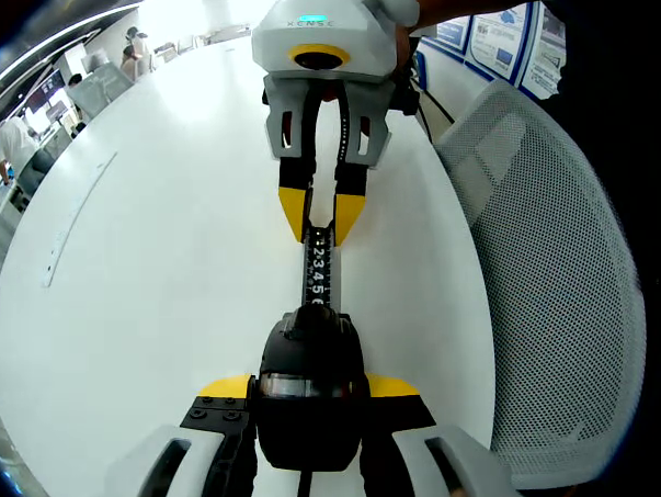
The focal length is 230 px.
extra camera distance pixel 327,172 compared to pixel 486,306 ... 73 mm
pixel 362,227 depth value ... 210 mm
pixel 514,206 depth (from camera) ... 203 mm
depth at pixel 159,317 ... 165 mm
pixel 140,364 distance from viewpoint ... 141 mm
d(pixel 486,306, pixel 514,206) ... 127 mm
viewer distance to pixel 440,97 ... 1594 mm
